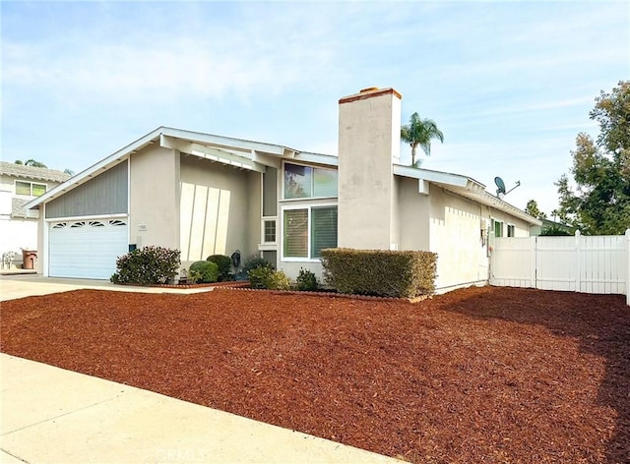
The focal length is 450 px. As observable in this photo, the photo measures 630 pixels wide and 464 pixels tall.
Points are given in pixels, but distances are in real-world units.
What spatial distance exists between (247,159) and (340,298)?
7.41m

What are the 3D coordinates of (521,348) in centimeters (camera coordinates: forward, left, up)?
(600, -273, -154)

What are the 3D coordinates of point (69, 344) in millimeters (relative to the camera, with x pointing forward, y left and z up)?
(6957, 3764, -1727)

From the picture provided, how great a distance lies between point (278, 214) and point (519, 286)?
7750 millimetres

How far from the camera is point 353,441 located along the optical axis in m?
3.64

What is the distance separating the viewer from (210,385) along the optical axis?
16.4ft

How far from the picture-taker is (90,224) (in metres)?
17.4

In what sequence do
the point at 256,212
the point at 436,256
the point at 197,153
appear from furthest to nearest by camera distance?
the point at 256,212, the point at 197,153, the point at 436,256

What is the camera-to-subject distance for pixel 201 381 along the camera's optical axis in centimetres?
513

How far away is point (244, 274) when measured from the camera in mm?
16469

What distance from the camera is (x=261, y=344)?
20.7 ft

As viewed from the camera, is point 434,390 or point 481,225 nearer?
point 434,390

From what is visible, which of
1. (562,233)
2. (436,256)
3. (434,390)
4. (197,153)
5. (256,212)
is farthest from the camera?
(562,233)

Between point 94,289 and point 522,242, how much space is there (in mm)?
12674

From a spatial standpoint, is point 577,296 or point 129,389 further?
point 577,296

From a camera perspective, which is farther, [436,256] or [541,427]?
[436,256]

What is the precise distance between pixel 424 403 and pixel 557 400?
4.17ft

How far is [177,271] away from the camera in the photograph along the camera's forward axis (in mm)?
14414

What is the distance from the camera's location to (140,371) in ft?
18.4

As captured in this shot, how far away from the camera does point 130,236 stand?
1580 centimetres

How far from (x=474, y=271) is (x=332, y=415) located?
1074cm

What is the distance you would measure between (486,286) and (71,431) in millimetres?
12502

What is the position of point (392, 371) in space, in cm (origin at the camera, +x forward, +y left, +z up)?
(520, -88, -159)
